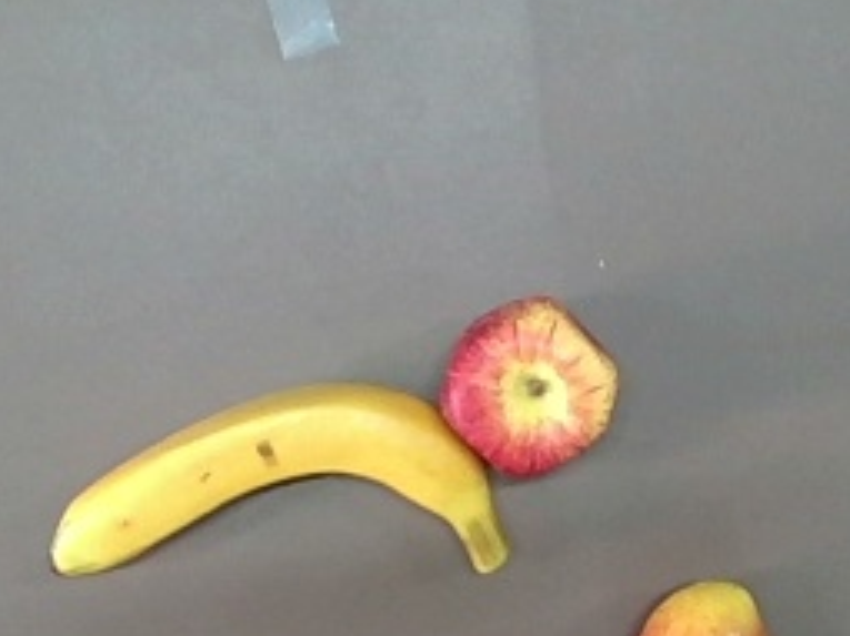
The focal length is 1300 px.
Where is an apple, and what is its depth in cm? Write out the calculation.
Pixel: (528, 384)
Endpoints: (468, 327), (588, 448)
Apparent span = √((588 − 468)² + (448 − 327)²) = 170 px
Actual span ≈ 6.6 cm
Depth = focal length × actual span ÷ apparent span = 1300 × 6.6 ÷ 170 = 50.5 cm
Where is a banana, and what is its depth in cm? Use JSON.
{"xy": [328, 427], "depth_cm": 51.9}
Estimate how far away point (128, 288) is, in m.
0.545
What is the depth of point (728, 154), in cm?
54.4
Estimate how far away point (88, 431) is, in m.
0.554
